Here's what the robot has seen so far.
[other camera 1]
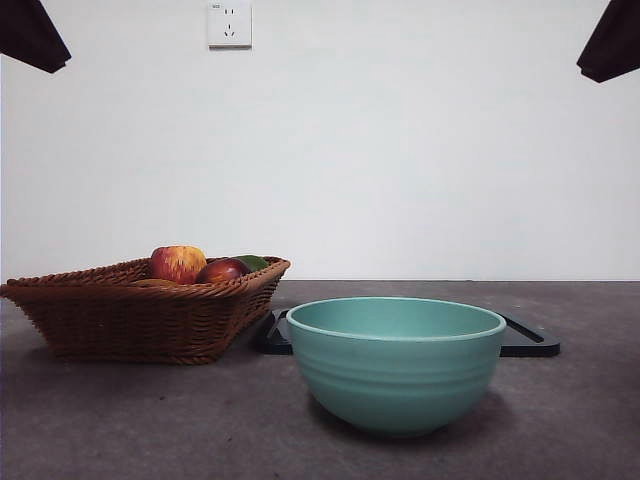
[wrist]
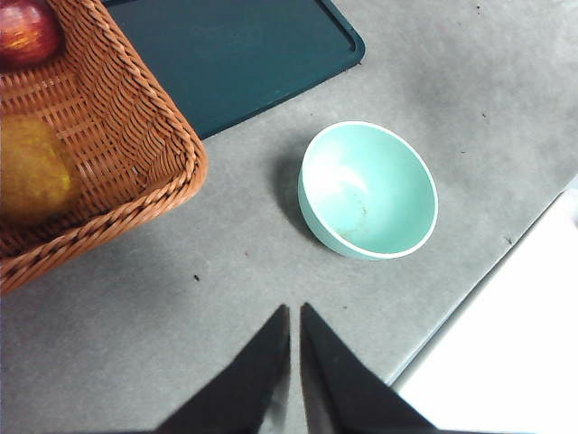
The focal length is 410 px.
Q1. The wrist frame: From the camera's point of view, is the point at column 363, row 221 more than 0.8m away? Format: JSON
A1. {"answer": false}

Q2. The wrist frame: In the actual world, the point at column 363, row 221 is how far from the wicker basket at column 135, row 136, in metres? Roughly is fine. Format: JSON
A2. {"answer_m": 0.21}

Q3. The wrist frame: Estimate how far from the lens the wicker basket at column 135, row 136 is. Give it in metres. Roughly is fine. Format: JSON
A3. {"answer_m": 0.30}

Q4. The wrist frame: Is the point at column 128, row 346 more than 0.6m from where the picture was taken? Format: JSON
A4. {"answer": false}

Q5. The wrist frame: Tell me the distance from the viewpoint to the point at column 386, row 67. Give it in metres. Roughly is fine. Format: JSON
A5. {"answer_m": 0.47}

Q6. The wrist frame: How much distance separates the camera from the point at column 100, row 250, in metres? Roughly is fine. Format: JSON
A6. {"answer_m": 0.29}

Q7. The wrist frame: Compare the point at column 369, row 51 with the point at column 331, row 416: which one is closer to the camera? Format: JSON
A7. {"answer": "point at column 331, row 416"}

